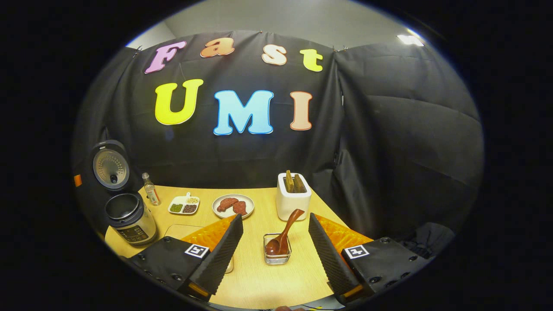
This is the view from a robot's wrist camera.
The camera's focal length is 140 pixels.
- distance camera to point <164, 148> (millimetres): 694
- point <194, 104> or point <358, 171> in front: point <194, 104>
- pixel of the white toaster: <294, 196>
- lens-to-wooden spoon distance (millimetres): 353
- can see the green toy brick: 0.
